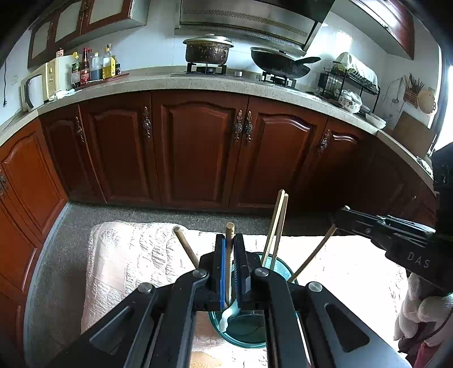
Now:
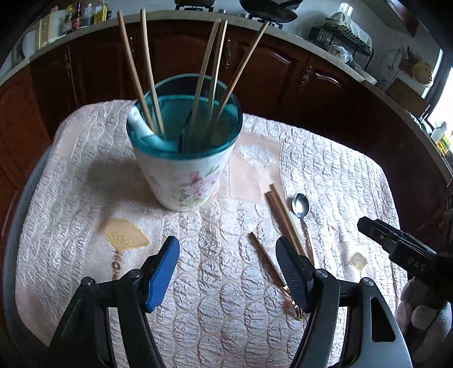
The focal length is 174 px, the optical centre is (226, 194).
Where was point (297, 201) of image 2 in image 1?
hidden
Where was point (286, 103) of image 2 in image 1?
[305, 170]
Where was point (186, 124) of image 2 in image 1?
hidden
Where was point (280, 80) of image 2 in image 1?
[299, 149]
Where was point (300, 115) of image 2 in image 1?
[318, 178]
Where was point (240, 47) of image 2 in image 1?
[260, 119]
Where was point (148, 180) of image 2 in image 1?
hidden
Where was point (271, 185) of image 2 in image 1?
hidden
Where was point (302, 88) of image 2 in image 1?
[320, 153]
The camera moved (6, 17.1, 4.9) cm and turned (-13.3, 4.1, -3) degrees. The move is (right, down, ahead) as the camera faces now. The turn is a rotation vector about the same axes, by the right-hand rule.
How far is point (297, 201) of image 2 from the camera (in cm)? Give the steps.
In image 1: hidden, so can't triangulate
Estimated depth ≈ 27.3 cm
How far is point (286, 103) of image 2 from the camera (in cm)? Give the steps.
In image 1: (305, 170)
Lens distortion: too large to triangulate
Estimated depth ≈ 77.9 cm
